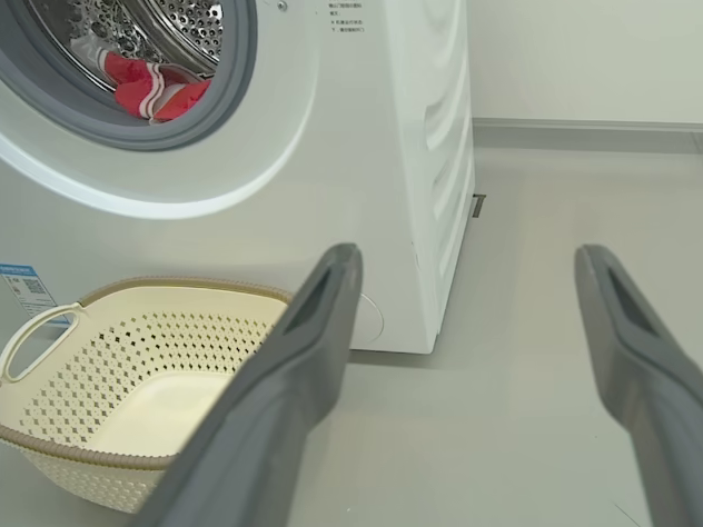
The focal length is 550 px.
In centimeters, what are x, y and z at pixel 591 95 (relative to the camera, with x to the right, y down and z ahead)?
(47.0, -33.4, 102.6)

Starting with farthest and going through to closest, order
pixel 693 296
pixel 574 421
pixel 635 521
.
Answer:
pixel 693 296
pixel 574 421
pixel 635 521

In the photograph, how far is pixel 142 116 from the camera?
0.651 metres

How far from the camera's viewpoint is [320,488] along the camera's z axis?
1.995ft

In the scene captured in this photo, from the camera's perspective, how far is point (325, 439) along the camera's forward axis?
2.159 ft

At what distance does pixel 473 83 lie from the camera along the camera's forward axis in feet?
3.549

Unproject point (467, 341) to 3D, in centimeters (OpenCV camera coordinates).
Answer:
(16.0, 10.7, 74.6)

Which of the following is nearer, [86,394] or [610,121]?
[86,394]

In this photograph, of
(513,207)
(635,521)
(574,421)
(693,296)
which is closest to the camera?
(635,521)

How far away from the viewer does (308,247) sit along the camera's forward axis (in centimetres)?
63.3

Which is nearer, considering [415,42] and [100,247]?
[415,42]

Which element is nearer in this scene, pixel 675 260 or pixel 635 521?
pixel 635 521

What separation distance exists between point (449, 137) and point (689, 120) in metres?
0.597

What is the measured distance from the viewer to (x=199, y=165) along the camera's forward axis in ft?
2.040

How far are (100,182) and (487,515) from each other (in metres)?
0.557

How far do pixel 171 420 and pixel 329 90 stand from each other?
0.446 m

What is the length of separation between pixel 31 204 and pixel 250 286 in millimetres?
271

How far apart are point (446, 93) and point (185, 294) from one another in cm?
41.2

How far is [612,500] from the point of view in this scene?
531mm

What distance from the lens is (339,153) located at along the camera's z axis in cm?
54.9

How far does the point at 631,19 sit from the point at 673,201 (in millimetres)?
341

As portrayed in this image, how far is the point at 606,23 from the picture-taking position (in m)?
0.937

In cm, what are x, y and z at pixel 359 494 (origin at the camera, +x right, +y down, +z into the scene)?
(1.1, 24.4, 59.5)
